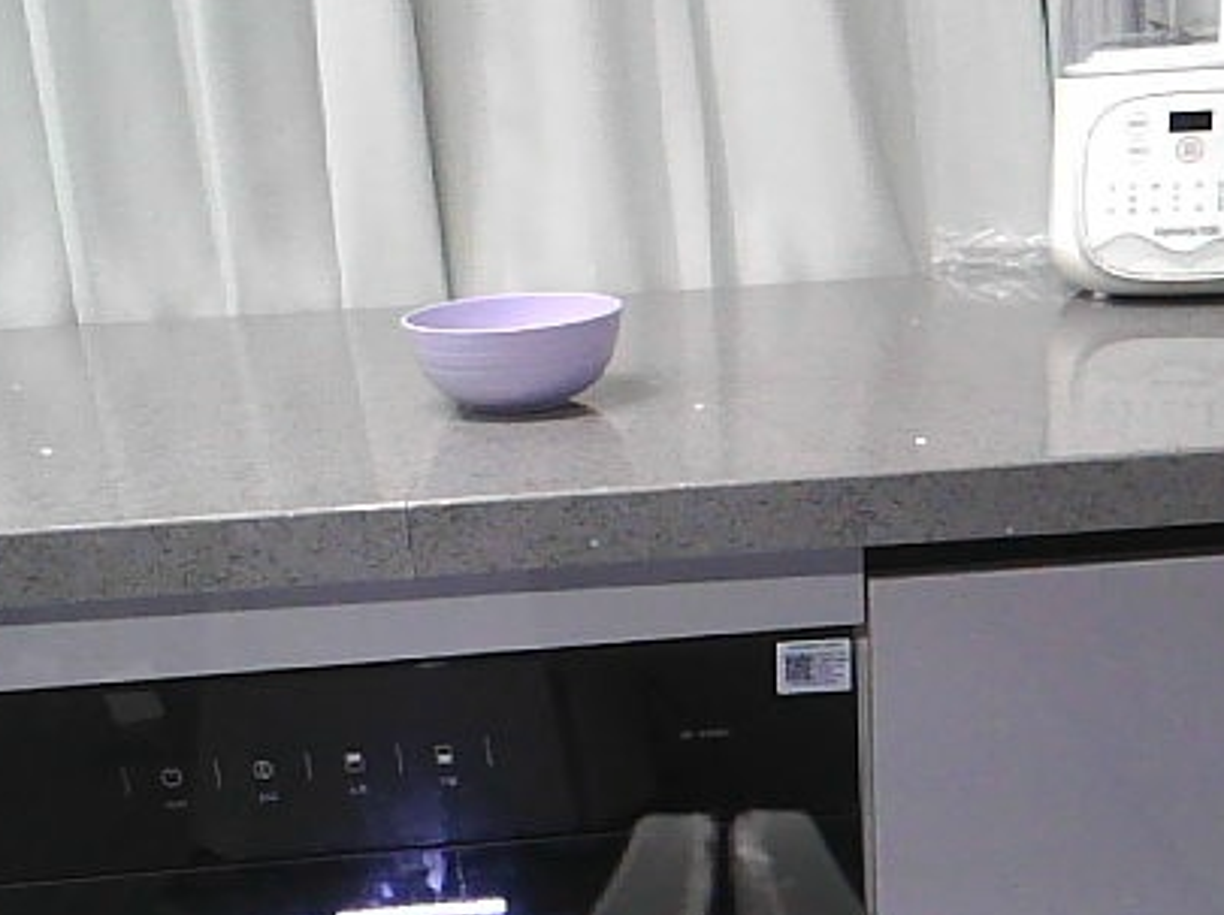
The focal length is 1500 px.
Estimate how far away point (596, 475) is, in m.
0.76
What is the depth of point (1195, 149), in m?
1.06
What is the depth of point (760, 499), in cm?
74.1
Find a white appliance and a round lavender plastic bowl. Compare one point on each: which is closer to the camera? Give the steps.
White appliance: pixel (1195, 98), depth ≈ 105.8 cm
Round lavender plastic bowl: pixel (524, 348), depth ≈ 85.6 cm
Comparison: 85.6 < 105.8
Closer to the camera: round lavender plastic bowl
